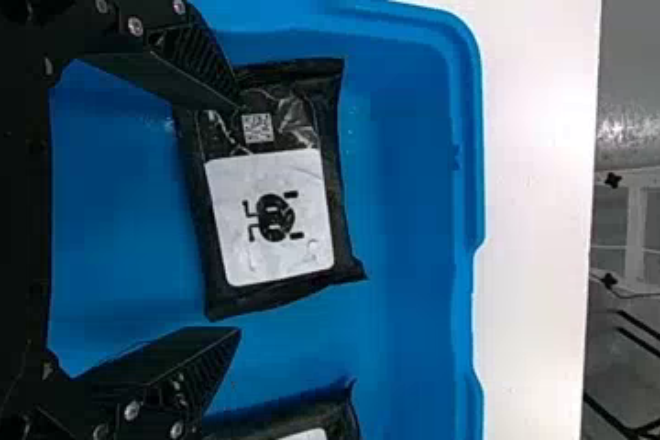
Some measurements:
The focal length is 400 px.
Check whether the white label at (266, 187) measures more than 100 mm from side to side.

nope

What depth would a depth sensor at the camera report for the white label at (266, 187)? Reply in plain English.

The distance from the camera to the white label at (266, 187) is 205 mm.

